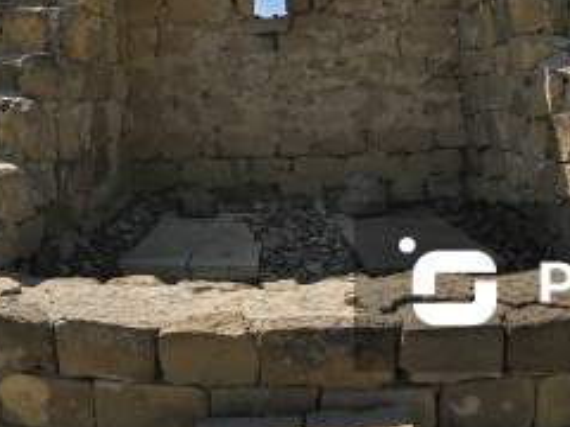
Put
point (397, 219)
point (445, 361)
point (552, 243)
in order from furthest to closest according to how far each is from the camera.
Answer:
1. point (397, 219)
2. point (552, 243)
3. point (445, 361)

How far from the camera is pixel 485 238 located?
696 centimetres

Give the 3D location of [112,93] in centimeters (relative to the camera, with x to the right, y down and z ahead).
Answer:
(-158, -111, 729)

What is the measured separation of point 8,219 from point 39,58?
138 centimetres

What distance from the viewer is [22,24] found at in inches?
243

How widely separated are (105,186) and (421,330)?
394 centimetres

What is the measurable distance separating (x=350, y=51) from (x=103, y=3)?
2.43 meters

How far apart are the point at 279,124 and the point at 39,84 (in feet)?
8.63

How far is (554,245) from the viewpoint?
19.6 ft

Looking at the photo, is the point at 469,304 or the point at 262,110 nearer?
the point at 469,304

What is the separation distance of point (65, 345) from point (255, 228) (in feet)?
10.4

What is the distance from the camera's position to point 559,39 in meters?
6.18

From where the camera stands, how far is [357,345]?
12.9ft

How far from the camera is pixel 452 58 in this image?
7805 mm

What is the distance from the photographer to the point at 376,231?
6.96 m

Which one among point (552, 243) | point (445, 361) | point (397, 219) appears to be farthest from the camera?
point (397, 219)

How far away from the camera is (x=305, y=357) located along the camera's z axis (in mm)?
3943

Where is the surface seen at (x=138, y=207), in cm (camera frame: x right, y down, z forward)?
(-135, -7, 751)

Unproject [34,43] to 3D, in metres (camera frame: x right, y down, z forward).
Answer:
(-1.96, -1.33, 6.19)

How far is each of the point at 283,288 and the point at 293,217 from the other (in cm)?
266

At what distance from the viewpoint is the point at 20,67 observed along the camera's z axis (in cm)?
597

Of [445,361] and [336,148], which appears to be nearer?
[445,361]
